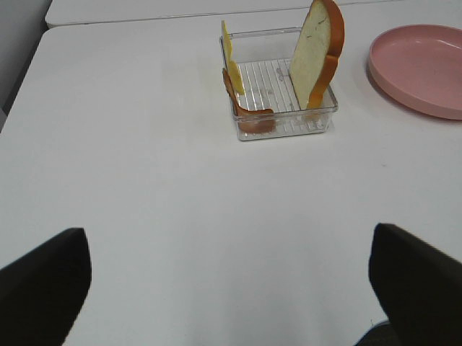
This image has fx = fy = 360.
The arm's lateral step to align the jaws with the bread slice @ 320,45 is 4.7 inches right.
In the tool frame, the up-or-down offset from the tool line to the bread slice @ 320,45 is 1.8 inches up.
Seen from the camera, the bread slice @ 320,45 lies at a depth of 17.6 inches.
